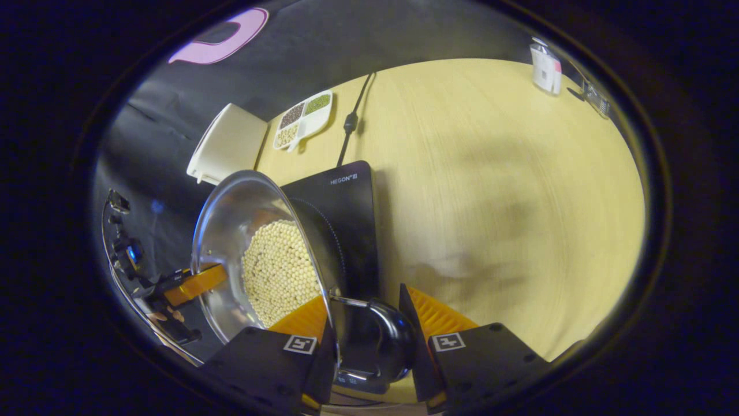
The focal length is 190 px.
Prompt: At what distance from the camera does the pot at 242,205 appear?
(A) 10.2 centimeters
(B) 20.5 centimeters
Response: B

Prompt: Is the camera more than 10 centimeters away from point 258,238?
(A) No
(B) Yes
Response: B

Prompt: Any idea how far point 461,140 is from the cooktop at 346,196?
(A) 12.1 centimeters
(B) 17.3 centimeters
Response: B

